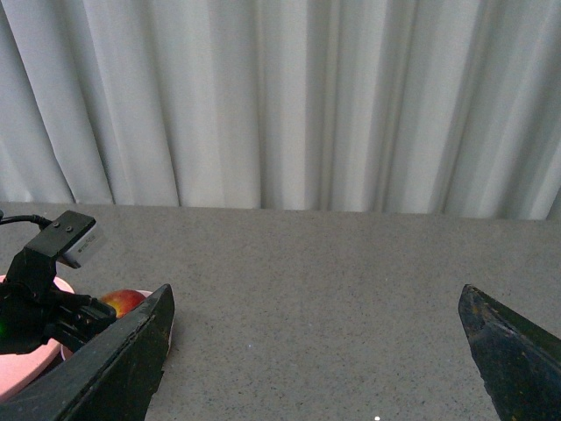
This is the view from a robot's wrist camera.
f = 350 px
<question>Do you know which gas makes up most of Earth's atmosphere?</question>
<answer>Nitrogen</answer>
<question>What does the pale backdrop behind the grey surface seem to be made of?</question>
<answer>Fabric</answer>
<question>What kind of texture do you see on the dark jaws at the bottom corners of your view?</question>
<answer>Fine ridges or weave</answer>
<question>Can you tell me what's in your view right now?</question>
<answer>I see a mostly empty grey surface in front of a pale curtain, with a black robot gripper beside a round red-orange item in a light bowl and a pink dish at the left.</answer>
<question>What's farther from the viewpoint: the pale curtain @ 264,97 or the point at 148,283?</question>
<answer>The pale curtain @ 264,97.</answer>
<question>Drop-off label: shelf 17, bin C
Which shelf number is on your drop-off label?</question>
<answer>Shelf 17</answer>
